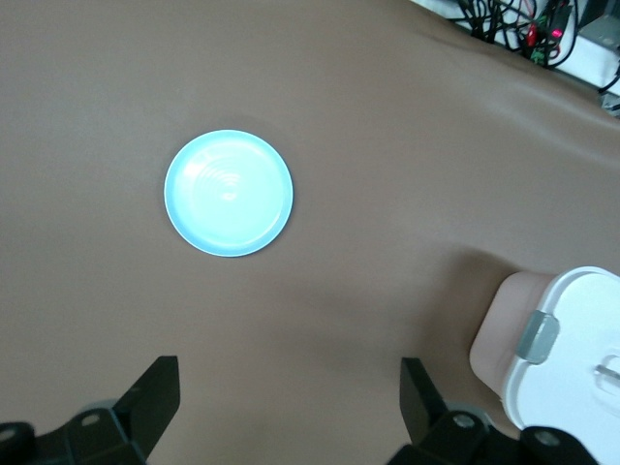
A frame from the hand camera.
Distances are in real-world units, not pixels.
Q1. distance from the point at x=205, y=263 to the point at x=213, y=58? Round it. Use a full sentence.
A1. distance from the point at x=205, y=263 to the point at x=213, y=58 is roughly 12 inches

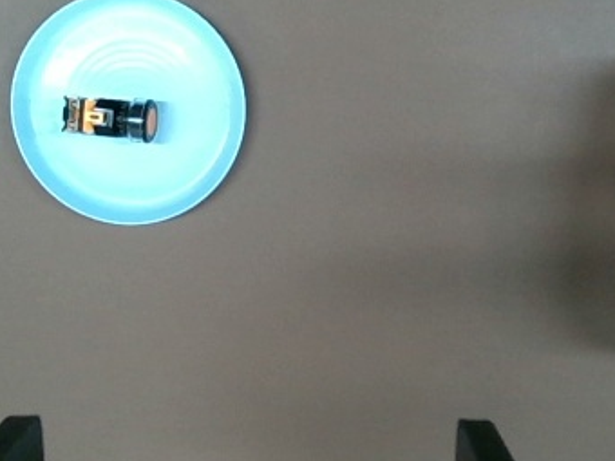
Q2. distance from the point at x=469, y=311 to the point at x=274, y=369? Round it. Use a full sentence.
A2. distance from the point at x=469, y=311 to the point at x=274, y=369 is roughly 7 inches

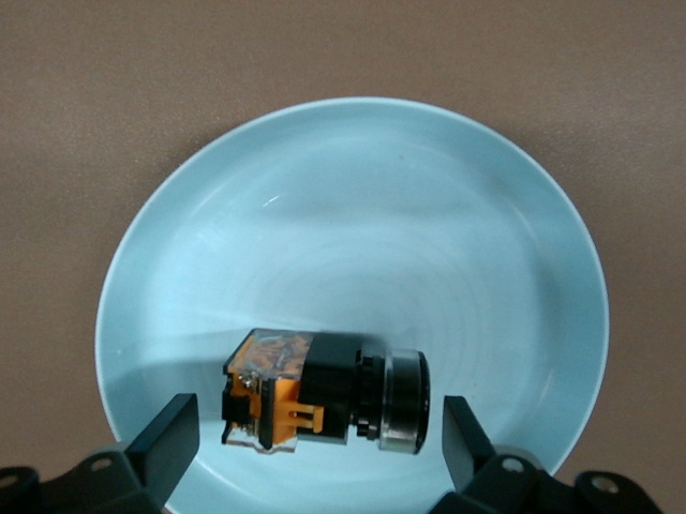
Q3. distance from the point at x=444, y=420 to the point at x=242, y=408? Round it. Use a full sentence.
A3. distance from the point at x=444, y=420 to the point at x=242, y=408 is roughly 3 inches

